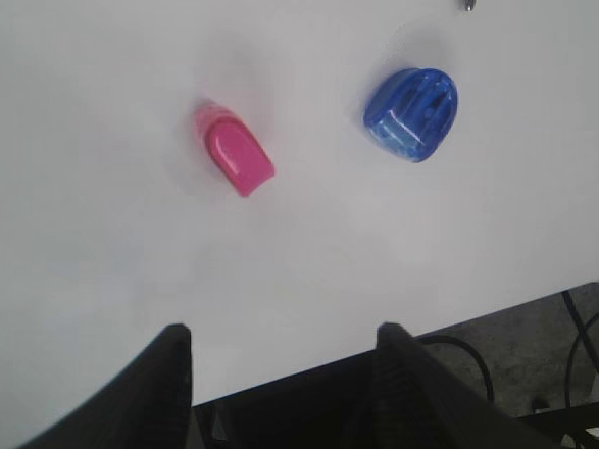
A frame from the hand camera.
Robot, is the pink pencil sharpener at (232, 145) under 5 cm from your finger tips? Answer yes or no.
no

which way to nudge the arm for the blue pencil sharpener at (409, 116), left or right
right

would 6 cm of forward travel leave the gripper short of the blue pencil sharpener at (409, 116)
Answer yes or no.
yes

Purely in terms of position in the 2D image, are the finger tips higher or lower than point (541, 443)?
higher

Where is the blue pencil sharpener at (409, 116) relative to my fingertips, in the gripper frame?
5.8 cm right, then 3.8 cm up, then 13.3 cm forward

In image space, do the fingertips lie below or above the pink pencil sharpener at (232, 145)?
below

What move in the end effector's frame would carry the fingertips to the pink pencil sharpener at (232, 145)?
2.0 cm left, then 3.3 cm up, then 9.1 cm forward

